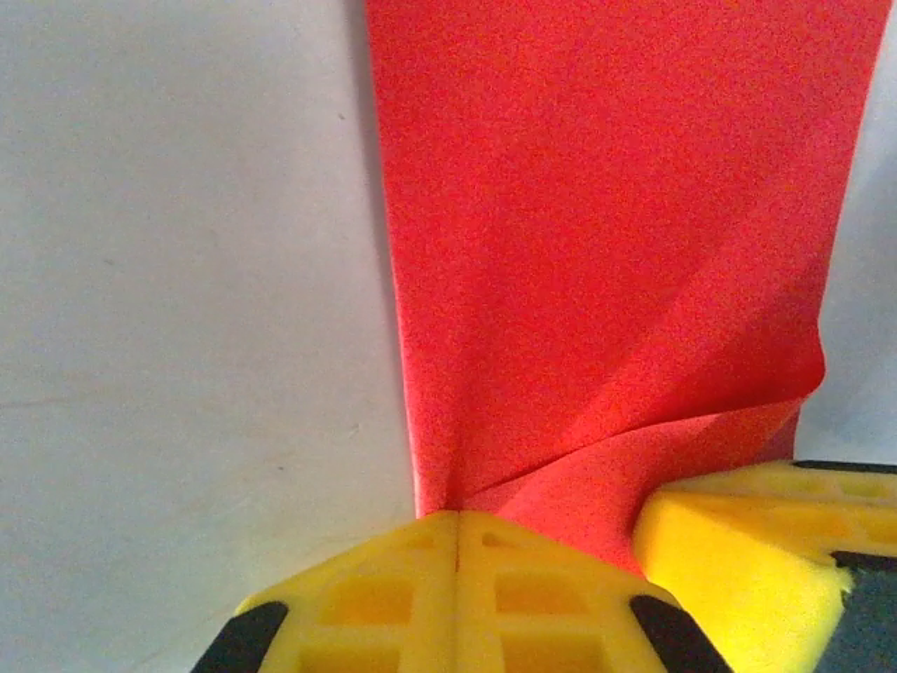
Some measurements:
how far is the hand from the red sheet at (x=614, y=175) at the finger tips
Answer in metres. Answer in a sentence.
Answer:
It's 0.06 metres.
